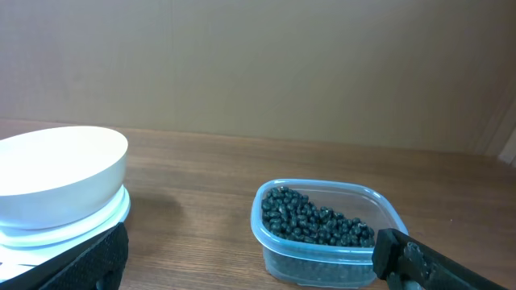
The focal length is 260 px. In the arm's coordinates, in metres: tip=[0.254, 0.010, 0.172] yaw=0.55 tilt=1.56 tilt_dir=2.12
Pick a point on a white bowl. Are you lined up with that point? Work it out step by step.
White bowl: pixel (63, 162)
Where the gripper would land if lowered vertically: below the image
Gap right in the image ≈ -0.271 m
Gap up in the image ≈ 0.253 m
Image right, in the arm's axes = (cos(yaw), sin(yaw)) = (cos(0.55), sin(0.55)) = (0.853, 0.523)
Image up, in the arm's axes = (-sin(yaw), cos(yaw)) = (-0.523, 0.853)
Move = gap right × image right + gap up × image up = -0.271 × (0.853, 0.523) + 0.253 × (-0.523, 0.853) = (-0.363, 0.074) m
Target = tip + move = (0.254, 0.010) + (-0.363, 0.074) = (-0.109, 0.084) m
Length of the move = √((-0.363)² + 0.074²) = 0.370 m
Lined up (within 0.02 m)? 0.370 ≥ 0.02, so no
